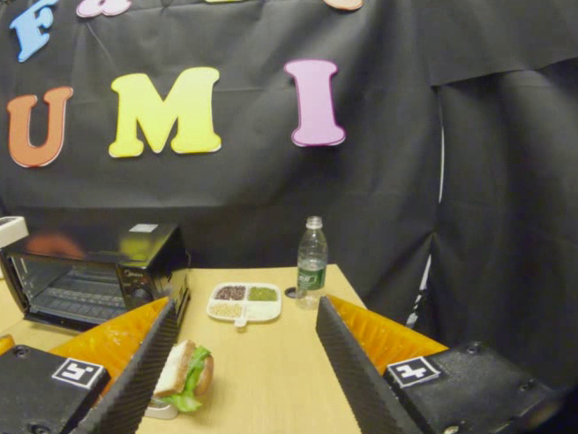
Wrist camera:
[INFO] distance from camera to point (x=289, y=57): 75 cm.
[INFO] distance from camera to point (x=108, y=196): 77 cm.
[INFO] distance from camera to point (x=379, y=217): 90 cm.
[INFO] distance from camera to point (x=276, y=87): 77 cm.
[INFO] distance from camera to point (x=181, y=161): 79 cm.
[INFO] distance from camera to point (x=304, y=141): 81 cm.
